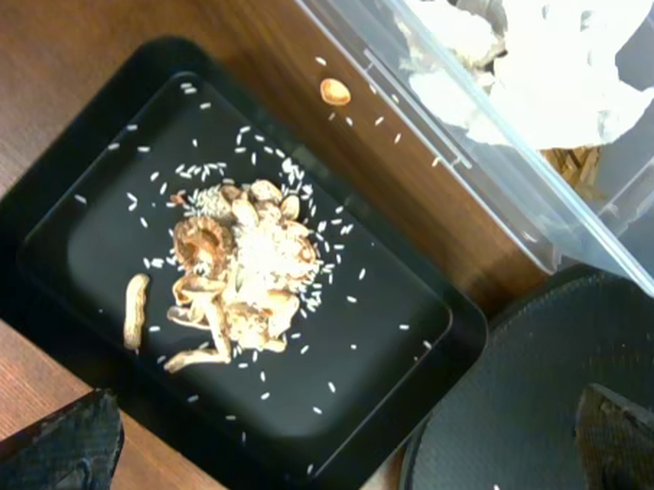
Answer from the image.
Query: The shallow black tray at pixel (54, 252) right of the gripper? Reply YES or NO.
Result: NO.
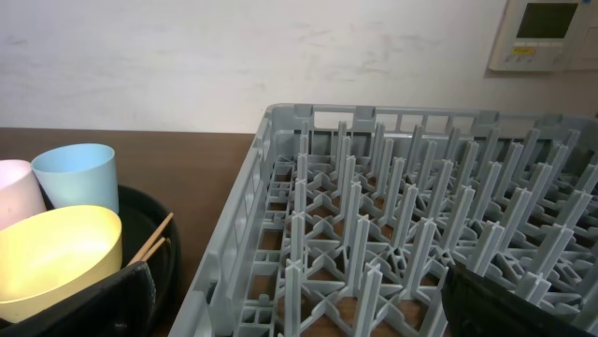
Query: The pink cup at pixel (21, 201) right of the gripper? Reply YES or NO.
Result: NO.
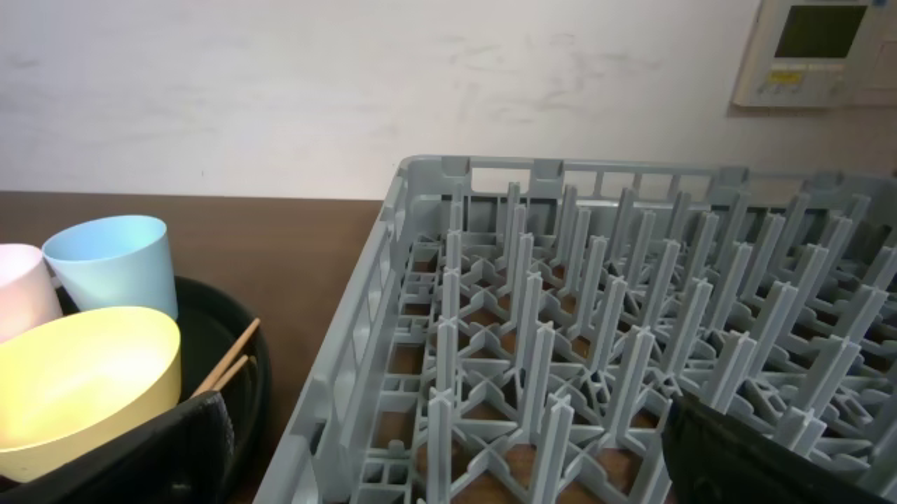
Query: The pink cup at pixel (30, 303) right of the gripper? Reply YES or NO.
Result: NO.
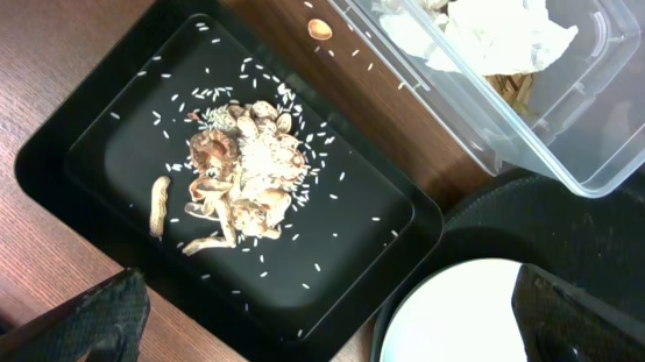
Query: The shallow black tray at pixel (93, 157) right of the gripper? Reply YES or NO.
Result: NO.
